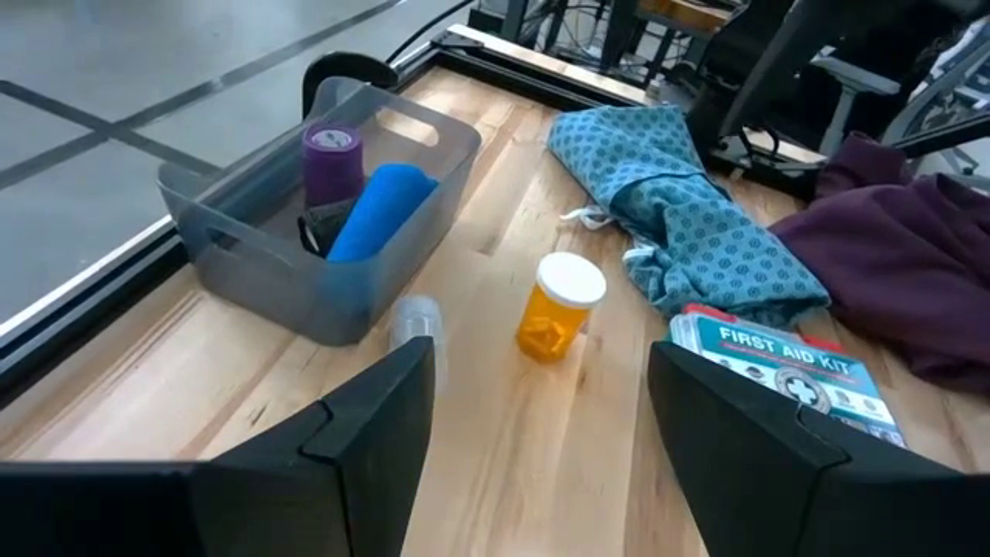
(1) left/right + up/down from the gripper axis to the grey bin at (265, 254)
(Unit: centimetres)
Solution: 13.8 cm to the left and 2.3 cm down
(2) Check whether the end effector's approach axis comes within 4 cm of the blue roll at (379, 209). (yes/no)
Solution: No
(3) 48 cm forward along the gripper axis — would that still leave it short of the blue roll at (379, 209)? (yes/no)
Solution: No
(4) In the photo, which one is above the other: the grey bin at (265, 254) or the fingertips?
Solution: The grey bin at (265, 254)
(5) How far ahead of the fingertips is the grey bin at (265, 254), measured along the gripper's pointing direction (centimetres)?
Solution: ~16.4 cm
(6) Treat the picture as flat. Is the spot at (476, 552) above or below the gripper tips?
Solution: Below
